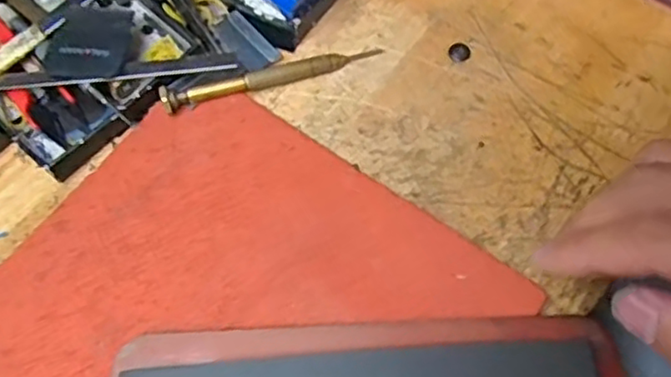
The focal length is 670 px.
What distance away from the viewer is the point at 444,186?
306 millimetres

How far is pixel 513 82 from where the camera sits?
0.33m

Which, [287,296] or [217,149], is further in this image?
[217,149]

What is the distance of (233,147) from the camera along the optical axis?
31.8cm

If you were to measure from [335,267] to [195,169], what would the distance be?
0.08 metres

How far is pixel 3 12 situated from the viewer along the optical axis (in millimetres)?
345

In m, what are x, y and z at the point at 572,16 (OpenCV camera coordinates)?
(0.121, -0.088, 0.340)

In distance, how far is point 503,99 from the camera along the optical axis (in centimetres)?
32.3

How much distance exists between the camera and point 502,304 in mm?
277

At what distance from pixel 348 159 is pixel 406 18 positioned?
0.09m

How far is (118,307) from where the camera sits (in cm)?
29.0

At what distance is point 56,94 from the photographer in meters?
0.33

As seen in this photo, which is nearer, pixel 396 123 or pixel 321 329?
pixel 321 329

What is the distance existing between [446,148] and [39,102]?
0.655ft

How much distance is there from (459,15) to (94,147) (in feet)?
0.64

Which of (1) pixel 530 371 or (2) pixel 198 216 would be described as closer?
(1) pixel 530 371

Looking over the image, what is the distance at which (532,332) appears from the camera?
0.872ft

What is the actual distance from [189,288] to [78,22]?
0.14m

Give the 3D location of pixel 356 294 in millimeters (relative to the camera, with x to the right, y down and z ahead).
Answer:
(9, 45, 283)

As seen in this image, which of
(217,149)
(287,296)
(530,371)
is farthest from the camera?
(217,149)

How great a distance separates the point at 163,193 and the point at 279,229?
5.8cm

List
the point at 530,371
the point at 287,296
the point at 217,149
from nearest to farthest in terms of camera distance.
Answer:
the point at 530,371, the point at 287,296, the point at 217,149

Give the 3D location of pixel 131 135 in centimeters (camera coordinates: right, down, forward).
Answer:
(-9.9, -2.6, 32.3)
